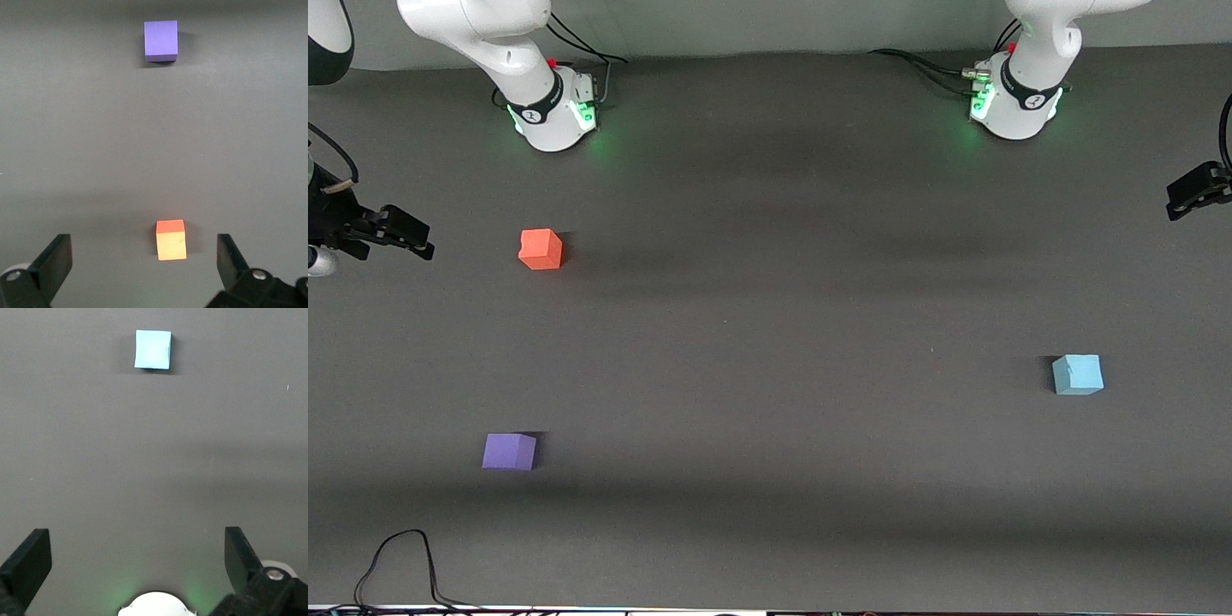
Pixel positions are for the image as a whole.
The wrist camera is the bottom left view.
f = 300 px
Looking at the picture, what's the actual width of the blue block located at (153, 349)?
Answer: Approximately 6.0 centimeters.
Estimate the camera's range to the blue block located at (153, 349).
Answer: Depth: 50.0 centimeters.
